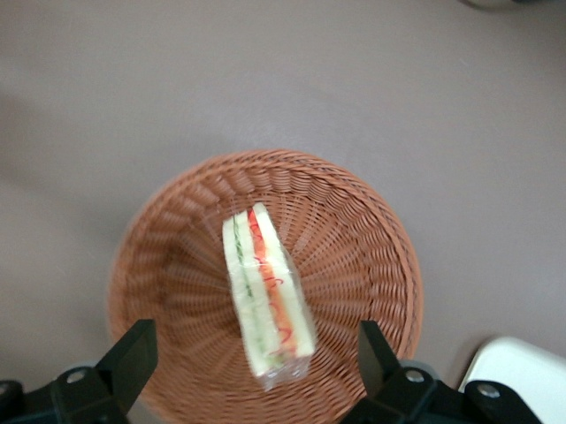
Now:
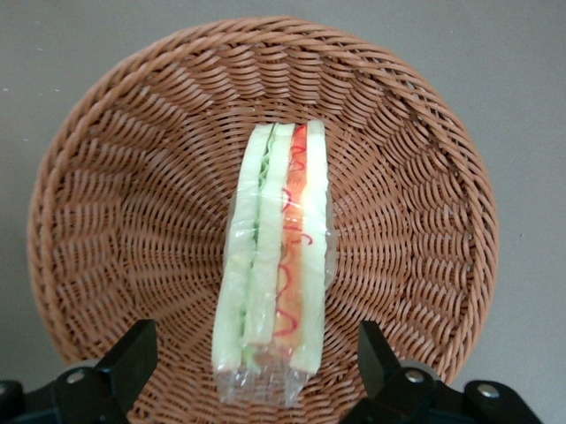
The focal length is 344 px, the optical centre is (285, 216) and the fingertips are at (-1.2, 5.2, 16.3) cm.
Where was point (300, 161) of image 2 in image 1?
[258, 234]
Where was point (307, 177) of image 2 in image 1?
[265, 243]
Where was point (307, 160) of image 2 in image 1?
[261, 232]
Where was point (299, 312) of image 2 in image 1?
[290, 325]
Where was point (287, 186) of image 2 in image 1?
[256, 255]
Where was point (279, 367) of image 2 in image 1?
[292, 361]
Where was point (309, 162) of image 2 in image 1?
[263, 233]
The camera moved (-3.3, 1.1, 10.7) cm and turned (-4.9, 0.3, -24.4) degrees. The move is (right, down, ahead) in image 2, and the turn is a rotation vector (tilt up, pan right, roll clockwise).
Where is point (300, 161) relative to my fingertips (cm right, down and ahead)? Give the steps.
Same point in image 1: (258, 234)
Lens distortion: small
Without the rotation = (258, 234) rotated by (4.9, -0.3, 24.4) degrees = (257, 192)
Shift in x = 257 − 300 = -43 px
Pixels from centre = 257 − 285 = -28 px
Depth = (focal length × move right − pixels from centre × move ahead) ÷ shift = (344 × (-3.3) − (-28) × 10.7) ÷ (-43) = (-1135.2 − (-299.6)) ÷ (-43) = -835.6 ÷ (-43) = 19.4 cm
Right of the camera = (x − centre x) × depth ÷ focal length = (300 − 285) × 19.4 ÷ 344 = 0.8 cm
Down from the camera = (y − centre y) × depth ÷ focal length = (161 − 216) × 19.4 ÷ 344 = -3.1 cm
Offset = (right, down, depth) − fingertips = (0.8, -3.1, 19.4) − (-1.2, 5.2, 16.3) = (2.0, -8.3, 3.1) cm
Between the fingers? no
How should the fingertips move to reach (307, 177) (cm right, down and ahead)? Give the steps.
Same point in image 1: (265, 243)
Lens distortion: small
Without the rotation = (265, 243) rotated by (4.9, -0.3, 24.4) degrees = (260, 203)
Shift in x = 260 − 307 = -47 px
Pixels from centre = 260 − 285 = -25 px
Depth = (focal length × move right − pixels from centre × move ahead) ÷ shift = (344 × (-3.3) − (-25) × 10.7) ÷ (-47) = (-1135.2 − (-267.5)) ÷ (-47) = -867.7 ÷ (-47) = 18.5 cm
Right of the camera = (x − centre x) × depth ÷ focal length = (307 − 285) × 18.5 ÷ 344 = 1.2 cm
Down from the camera = (y − centre y) × depth ÷ focal length = (177 − 216) × 18.5 ÷ 344 = -2.1 cm
Offset = (right, down, depth) − fingertips = (1.2, -2.1, 18.5) − (-1.2, 5.2, 16.3) = (2.4, -7.3, 2.2) cm
Between the fingers? no
